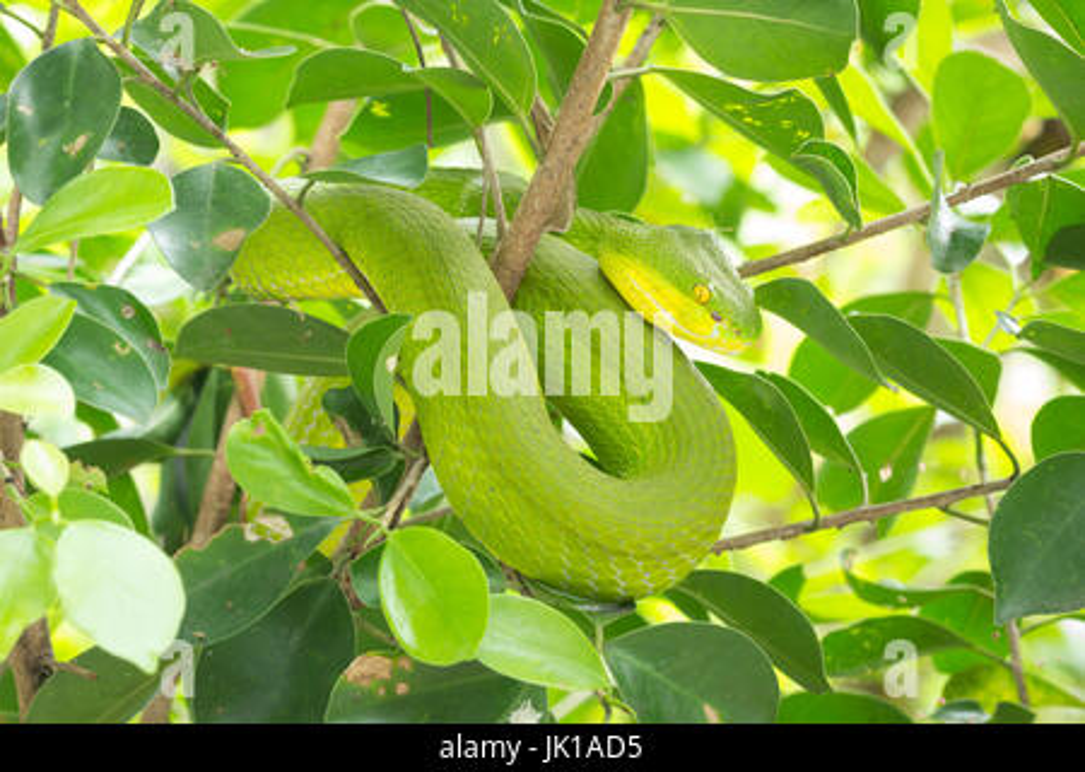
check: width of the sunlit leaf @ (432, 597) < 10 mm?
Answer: Nope.
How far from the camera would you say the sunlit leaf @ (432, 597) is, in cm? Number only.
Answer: 52.4
